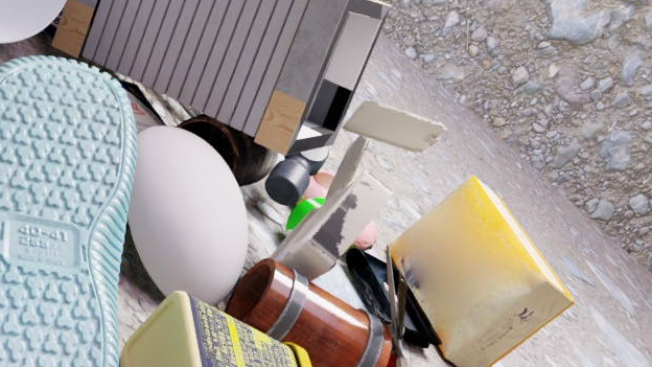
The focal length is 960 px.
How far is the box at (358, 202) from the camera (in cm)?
83.3
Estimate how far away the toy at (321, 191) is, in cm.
108.7
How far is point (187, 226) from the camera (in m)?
0.723
